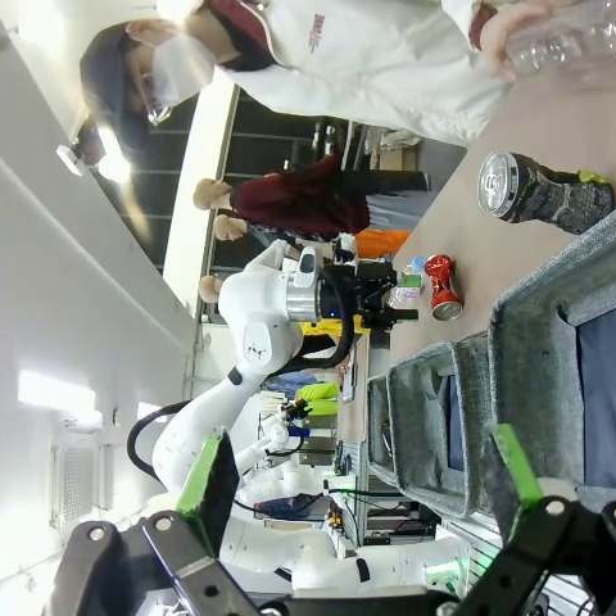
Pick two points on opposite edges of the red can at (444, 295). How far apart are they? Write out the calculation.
Physical size: about 12.0 cm
Opposite edges: (438, 254), (449, 320)
Size in pixels = sqrt((449 - 438)^2 + (320 - 254)^2) = 67 px
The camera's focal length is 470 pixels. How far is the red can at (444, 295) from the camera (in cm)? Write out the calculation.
Distance from the camera = focal length * physical size / size in pixels = 470 * 12.0 / 67 = 84.2 cm
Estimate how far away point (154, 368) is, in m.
4.276
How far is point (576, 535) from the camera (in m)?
0.091
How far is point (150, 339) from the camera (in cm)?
418.8
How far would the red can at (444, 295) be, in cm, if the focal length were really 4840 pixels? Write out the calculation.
Distance from the camera = focal length * physical size / size in pixels = 4840 * 12.0 / 67 = 866.9 cm
